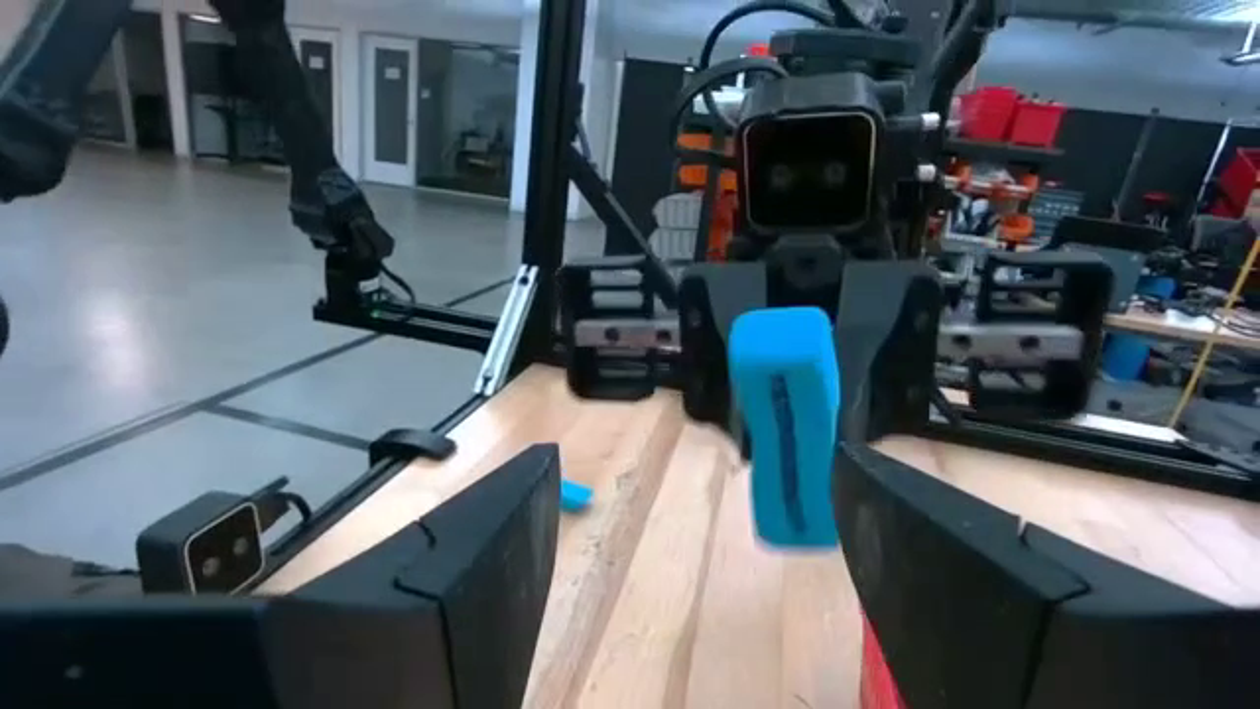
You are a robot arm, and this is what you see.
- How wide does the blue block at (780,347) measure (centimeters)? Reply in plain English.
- The real-world width of the blue block at (780,347) is close to 1.8 centimeters.
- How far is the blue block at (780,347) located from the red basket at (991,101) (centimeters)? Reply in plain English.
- The red basket at (991,101) lies at a distance from the blue block at (780,347) of about 221.6 centimeters.
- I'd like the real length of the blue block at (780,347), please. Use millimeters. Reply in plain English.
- Measured end to end, the blue block at (780,347) is approximately 53 millimeters.
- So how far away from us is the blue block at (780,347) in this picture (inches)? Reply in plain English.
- The depth of the blue block at (780,347) is 5.1 inches.
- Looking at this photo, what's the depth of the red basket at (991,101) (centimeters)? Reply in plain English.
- From the lens, the red basket at (991,101) is about 191.4 centimeters away.
